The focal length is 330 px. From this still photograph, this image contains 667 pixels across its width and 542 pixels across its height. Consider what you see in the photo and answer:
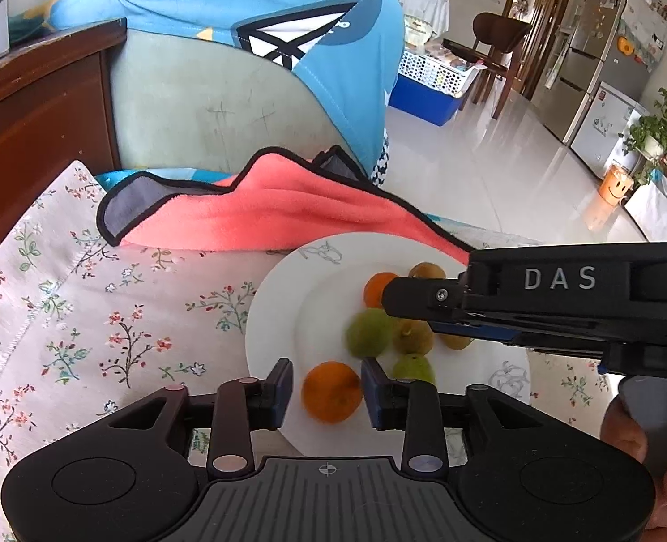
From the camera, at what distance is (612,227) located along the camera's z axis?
139.4cm

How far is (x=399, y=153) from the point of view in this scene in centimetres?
122.2

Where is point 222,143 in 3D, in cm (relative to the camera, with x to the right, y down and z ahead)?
(-12.0, -14.0, 33.1)

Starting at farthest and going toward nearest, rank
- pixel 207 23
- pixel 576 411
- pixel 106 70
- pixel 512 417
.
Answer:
1. pixel 106 70
2. pixel 207 23
3. pixel 576 411
4. pixel 512 417

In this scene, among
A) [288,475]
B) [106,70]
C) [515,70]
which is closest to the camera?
[288,475]

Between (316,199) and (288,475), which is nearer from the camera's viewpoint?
(288,475)

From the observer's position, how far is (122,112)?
30.5cm

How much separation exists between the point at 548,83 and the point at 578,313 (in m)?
3.776

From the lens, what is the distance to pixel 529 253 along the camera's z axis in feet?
0.252

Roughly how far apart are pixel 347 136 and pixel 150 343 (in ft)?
0.836

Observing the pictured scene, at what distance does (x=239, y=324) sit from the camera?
21.7cm

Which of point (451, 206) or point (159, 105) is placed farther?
point (451, 206)

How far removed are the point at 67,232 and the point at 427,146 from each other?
1.378 meters

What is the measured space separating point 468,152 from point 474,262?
156.0 centimetres

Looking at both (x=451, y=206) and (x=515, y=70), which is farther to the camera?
(x=515, y=70)

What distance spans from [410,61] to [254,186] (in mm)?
1537

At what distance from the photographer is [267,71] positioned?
27.2cm

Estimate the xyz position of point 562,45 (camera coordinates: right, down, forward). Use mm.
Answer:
(2377, -2384, 2264)

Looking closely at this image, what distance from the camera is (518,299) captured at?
0.255 feet

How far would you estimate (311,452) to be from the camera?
0.154 metres

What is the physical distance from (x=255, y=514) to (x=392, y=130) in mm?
1504

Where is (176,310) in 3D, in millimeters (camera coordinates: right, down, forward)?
(-109, 27, 213)

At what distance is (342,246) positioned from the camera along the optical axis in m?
0.269
